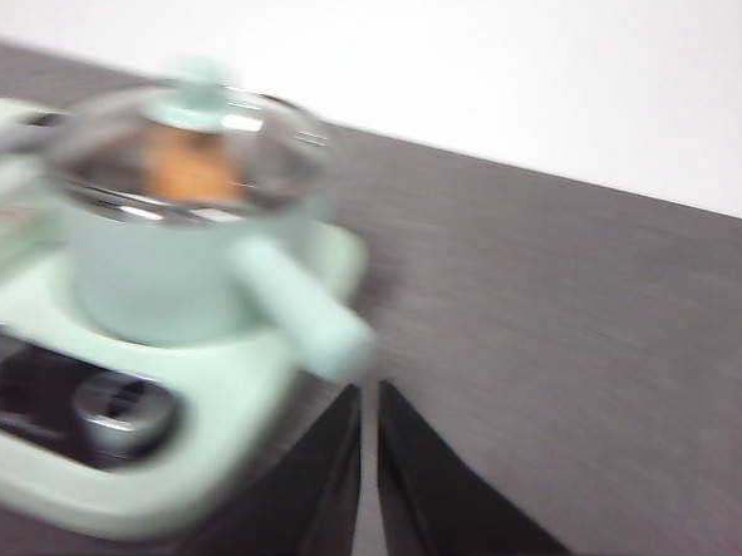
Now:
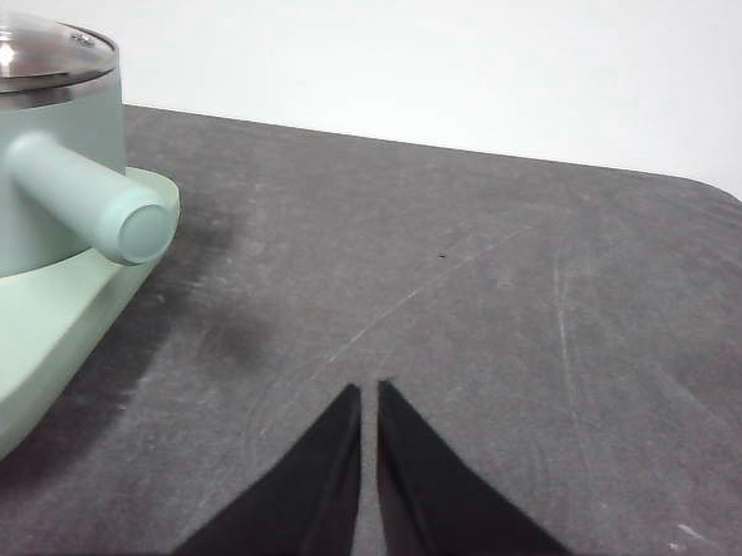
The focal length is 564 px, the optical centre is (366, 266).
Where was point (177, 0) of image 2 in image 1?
[365, 23]
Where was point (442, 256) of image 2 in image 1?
[601, 335]
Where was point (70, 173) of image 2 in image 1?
[290, 291]
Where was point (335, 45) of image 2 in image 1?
[515, 77]
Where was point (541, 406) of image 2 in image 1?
[692, 542]
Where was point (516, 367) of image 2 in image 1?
[671, 489]
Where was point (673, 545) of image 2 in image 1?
out of view
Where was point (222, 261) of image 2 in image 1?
[385, 315]
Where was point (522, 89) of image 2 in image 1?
[717, 138]
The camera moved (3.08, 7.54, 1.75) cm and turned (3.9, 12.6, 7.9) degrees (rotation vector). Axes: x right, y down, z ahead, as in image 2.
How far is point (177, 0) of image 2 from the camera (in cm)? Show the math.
Match in image 1: (365, 23)
Lens distortion: small
With the camera's turn undone = (365, 23) rotated by (-3.9, -12.6, -7.9) degrees = (210, 72)
Shift in y = 72 - 0 = 72 px
Pixels from centre = 72 - 266 = -194 px
Depth = (focal length * move down - pixels from centre * move ahead) / shift = (564 * 7.54 - (-194) * 1.75) / 72 = (4252.56 - (-339.5)) / 72 = 4592.06 / 72 = 63.8 cm
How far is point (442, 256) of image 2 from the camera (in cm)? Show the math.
Match in image 1: (601, 335)
Lens distortion: small
With the camera's turn undone = (601, 335) rotated by (-3.9, -12.6, -7.9) degrees = (477, 346)
Shift in y = 346 - 256 = 90 px
Pixels from centre = 346 - 266 = 80 px
Depth = (focal length * move down - pixels from centre * move ahead) / shift = (564 * 7.54 - 80 * 1.75) / 90 = (4252.56 - 140) / 90 = 4112.56 / 90 = 45.7 cm
